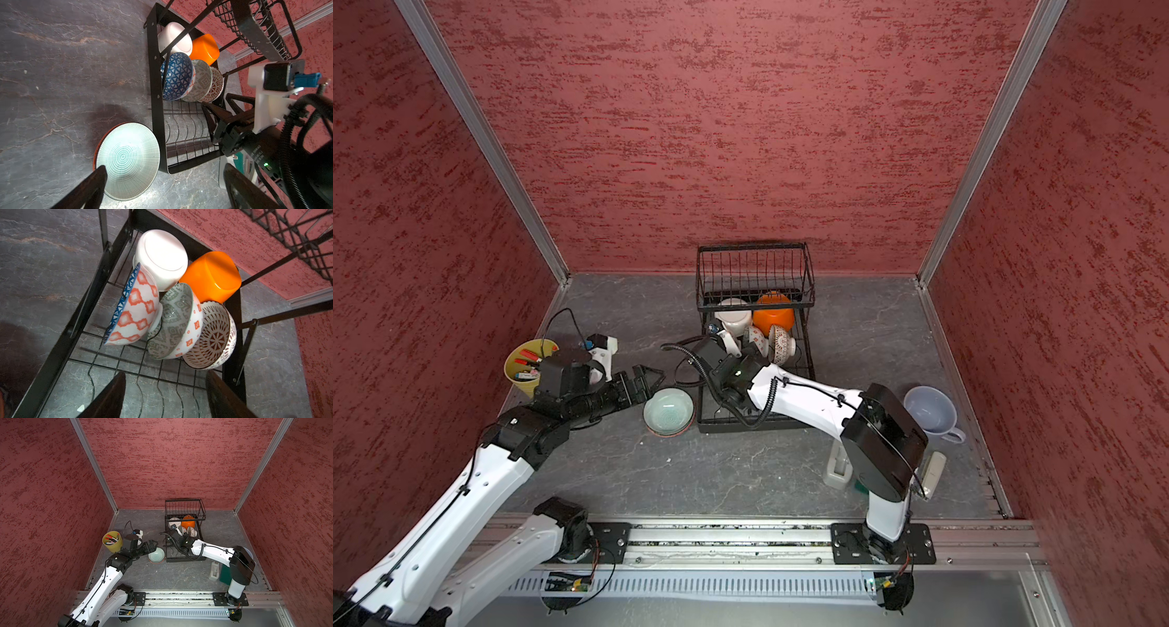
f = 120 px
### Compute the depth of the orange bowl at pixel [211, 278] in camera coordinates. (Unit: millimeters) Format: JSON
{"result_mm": 205}

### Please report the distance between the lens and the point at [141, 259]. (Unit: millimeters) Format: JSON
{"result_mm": 194}

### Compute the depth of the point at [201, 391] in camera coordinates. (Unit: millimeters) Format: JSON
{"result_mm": 243}

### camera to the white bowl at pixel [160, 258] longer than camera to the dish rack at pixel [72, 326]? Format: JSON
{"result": true}

